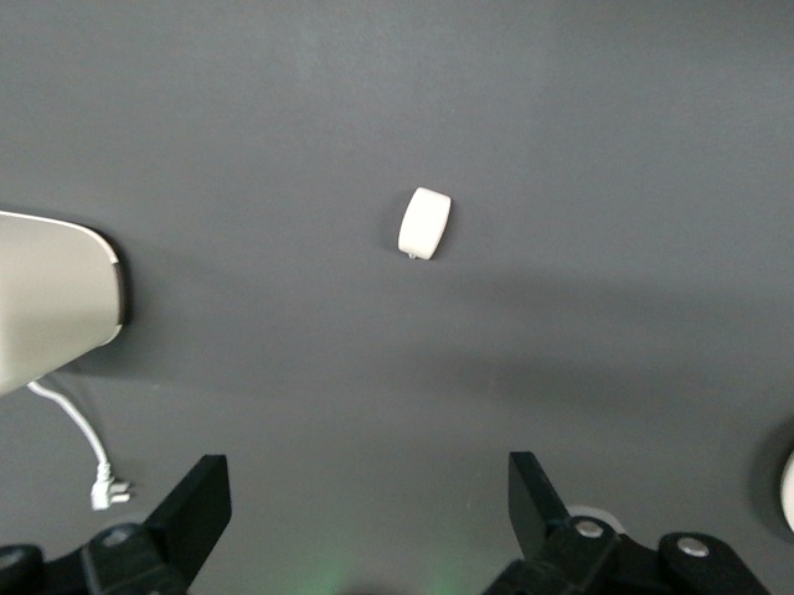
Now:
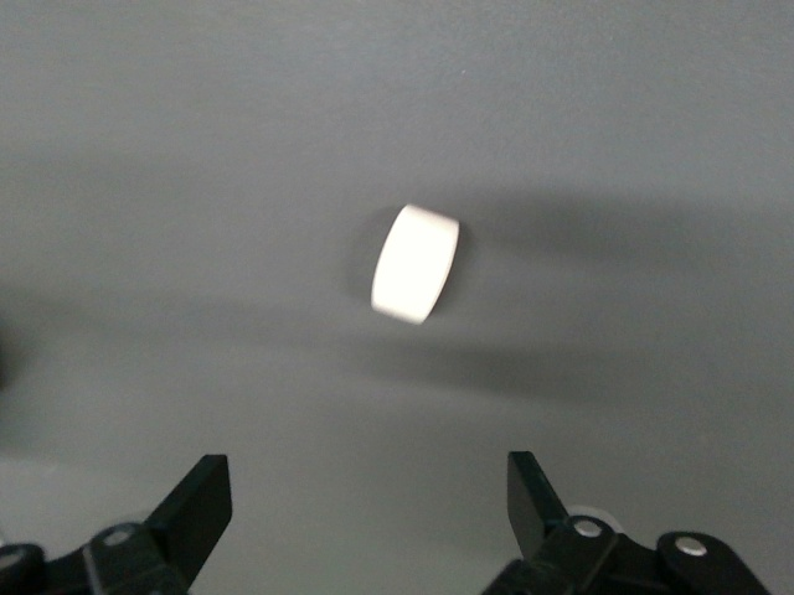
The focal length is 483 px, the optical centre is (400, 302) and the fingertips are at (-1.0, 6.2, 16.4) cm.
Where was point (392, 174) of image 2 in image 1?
[409, 166]
